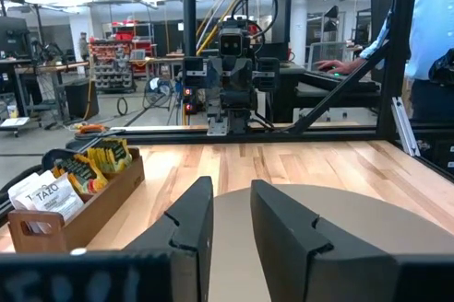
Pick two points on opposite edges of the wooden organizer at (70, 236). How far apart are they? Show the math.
Actual size ≈ 24.9 cm
Edge pixels: (13, 247), (144, 178)
Size in pixels = sqrt((144 - 13)^2 + (247 - 178)^2) = 148 px
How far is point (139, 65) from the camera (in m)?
4.801
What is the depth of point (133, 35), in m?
4.724
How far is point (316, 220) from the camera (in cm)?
7.5
